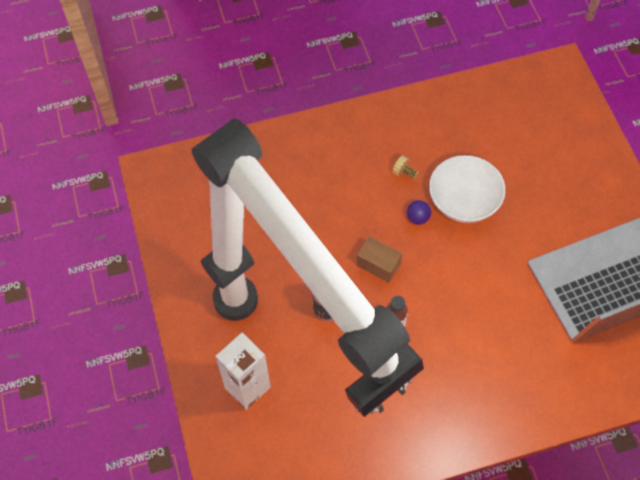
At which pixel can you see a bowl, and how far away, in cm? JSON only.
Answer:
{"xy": [467, 189], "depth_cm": 221.9}

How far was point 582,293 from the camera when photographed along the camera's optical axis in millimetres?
2085

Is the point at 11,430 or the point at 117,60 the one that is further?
the point at 117,60

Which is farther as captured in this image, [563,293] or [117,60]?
[117,60]

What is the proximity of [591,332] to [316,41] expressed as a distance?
169.3cm

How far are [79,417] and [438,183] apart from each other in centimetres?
125.3

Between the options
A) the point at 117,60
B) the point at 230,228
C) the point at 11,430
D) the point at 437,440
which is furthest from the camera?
the point at 117,60

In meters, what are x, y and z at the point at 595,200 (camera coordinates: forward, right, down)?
(2.207, 0.638, -0.091)

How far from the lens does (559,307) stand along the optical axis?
6.796 feet

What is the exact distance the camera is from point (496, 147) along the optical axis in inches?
89.63

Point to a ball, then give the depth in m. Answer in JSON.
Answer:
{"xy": [418, 212], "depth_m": 2.136}

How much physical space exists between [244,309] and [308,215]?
0.29 metres

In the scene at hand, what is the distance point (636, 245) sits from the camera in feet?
7.02

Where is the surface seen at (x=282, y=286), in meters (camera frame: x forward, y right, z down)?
(2.115, -0.083, 0.103)

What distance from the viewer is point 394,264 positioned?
6.811 ft

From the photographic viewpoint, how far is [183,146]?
228.7cm

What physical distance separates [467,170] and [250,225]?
519 millimetres

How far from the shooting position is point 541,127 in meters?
2.30

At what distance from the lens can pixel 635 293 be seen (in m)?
2.08
